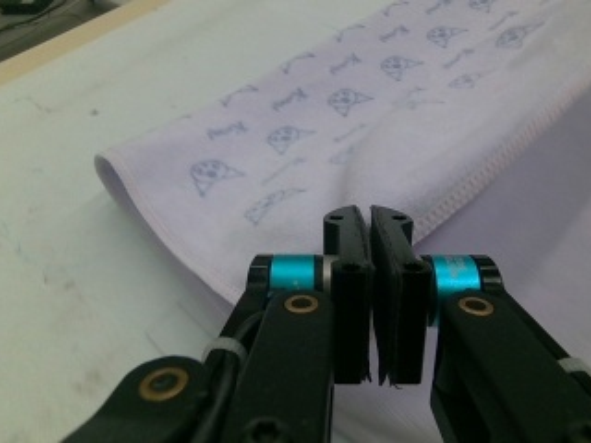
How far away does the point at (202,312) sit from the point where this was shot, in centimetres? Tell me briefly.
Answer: Roughly 20cm.
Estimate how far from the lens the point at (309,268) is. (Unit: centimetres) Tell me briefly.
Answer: Roughly 9cm.
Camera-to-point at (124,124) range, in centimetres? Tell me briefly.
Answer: Roughly 29cm.
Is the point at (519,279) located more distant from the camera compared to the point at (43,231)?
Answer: No
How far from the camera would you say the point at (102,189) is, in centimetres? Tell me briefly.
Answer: Depth: 25cm.
